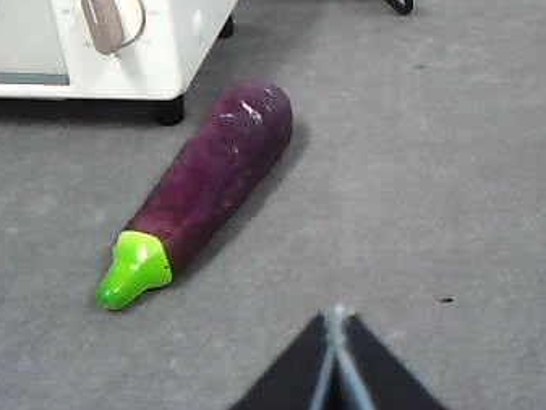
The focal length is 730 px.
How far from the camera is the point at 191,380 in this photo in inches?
11.12

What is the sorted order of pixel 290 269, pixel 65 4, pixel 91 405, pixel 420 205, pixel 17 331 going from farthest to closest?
pixel 65 4 → pixel 420 205 → pixel 290 269 → pixel 17 331 → pixel 91 405

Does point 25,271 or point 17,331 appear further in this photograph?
point 25,271

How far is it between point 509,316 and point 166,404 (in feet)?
0.46

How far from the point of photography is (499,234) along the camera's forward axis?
1.125 ft

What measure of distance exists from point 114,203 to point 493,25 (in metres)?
0.34

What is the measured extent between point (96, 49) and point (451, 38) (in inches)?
11.08

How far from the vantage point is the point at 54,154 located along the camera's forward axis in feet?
1.41

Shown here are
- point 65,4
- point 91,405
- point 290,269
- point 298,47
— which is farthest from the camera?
point 298,47

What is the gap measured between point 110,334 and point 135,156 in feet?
0.47

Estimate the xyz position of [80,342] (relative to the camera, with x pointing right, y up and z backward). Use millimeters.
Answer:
(-77, -55, -303)

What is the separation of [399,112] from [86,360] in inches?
9.79

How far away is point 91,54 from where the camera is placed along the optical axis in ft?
1.34

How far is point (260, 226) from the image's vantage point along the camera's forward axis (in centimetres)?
36.2

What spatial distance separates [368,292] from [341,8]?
362 millimetres

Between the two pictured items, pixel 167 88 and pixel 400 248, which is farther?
pixel 167 88

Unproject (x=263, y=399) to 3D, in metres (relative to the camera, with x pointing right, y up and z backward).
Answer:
(-0.001, -0.025, -0.096)

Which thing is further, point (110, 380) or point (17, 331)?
point (17, 331)

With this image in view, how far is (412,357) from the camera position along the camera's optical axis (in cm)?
28.3

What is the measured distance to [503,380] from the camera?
10.63 inches

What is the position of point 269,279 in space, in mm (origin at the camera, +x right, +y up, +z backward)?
(-1, -33, -327)

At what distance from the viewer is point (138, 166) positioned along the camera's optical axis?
414mm

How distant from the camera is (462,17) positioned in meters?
0.58
